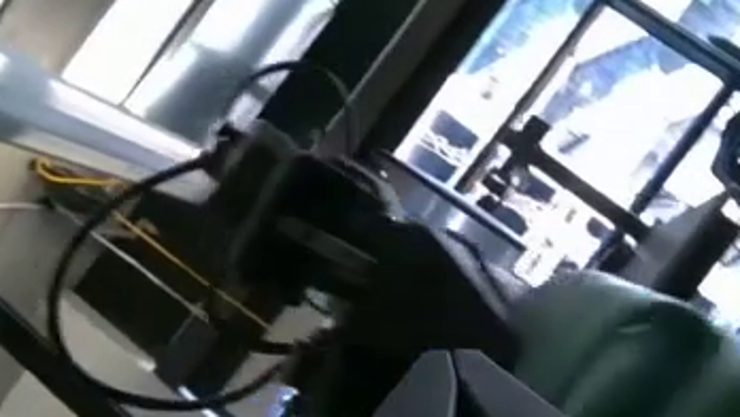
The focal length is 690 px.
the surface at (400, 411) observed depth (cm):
8
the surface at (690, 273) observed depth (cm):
107
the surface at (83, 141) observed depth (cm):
209
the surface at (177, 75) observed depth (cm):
294
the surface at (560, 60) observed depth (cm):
341
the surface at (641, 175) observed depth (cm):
328
